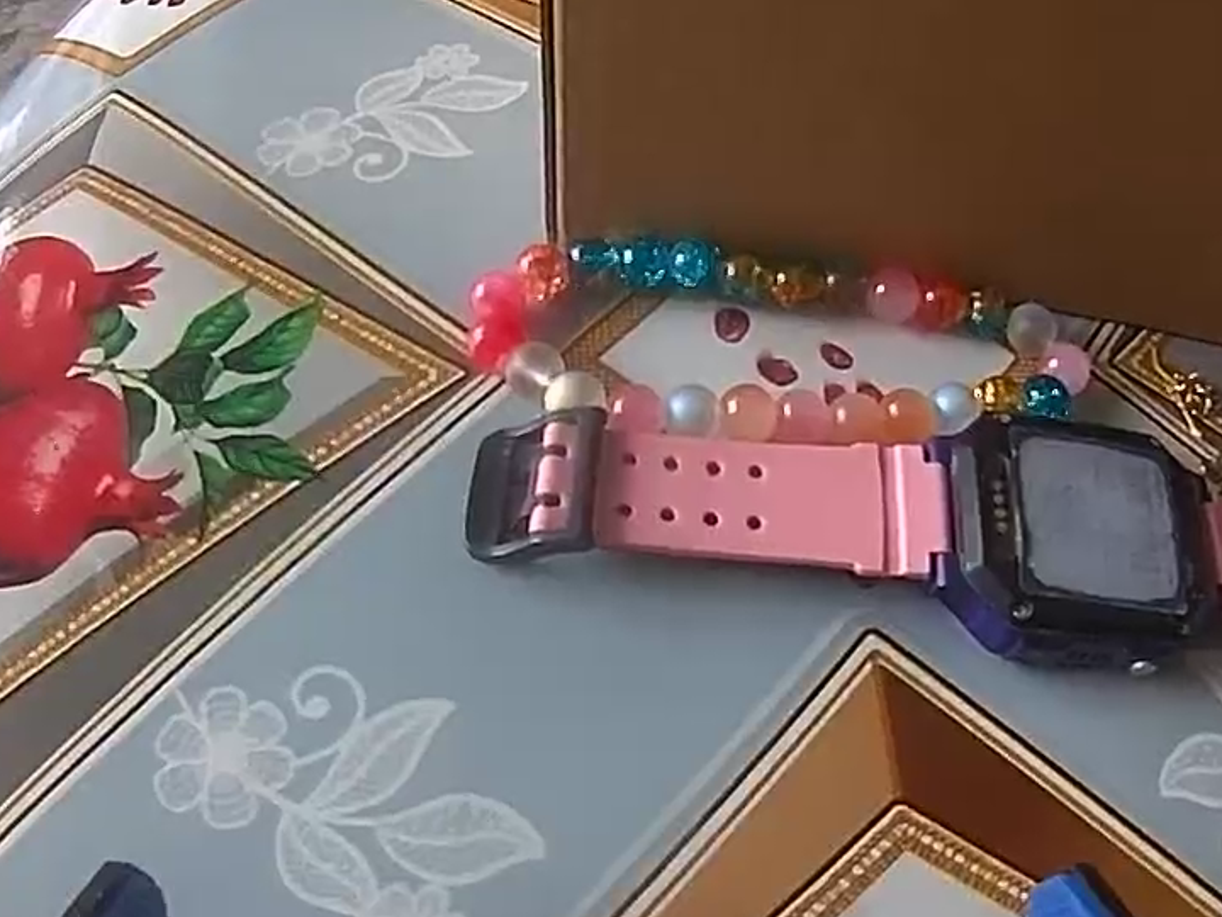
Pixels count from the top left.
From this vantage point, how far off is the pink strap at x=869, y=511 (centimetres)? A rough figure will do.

16

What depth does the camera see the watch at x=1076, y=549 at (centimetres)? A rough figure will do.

15

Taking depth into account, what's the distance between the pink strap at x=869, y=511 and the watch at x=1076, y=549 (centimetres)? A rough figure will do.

3

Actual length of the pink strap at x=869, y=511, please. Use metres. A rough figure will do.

0.06

